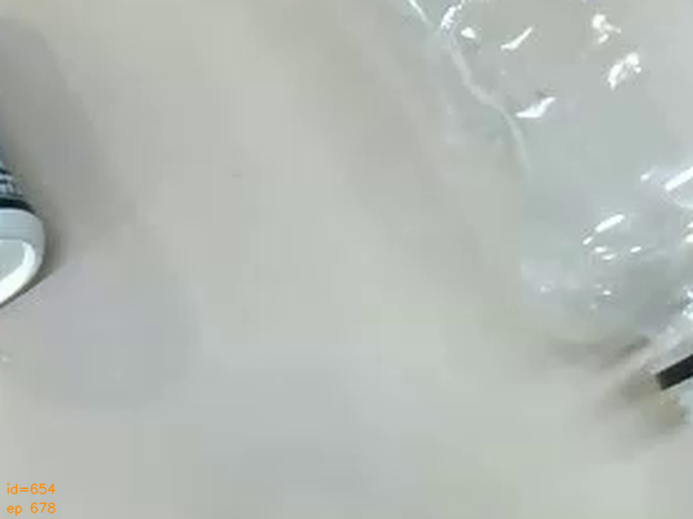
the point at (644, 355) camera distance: 9 inches
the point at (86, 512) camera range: 9 inches
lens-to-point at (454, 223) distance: 10 inches
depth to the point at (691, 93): 10 inches
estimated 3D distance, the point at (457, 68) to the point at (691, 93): 3 inches
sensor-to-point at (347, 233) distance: 10 inches
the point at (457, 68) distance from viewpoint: 10 inches
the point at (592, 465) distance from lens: 9 inches
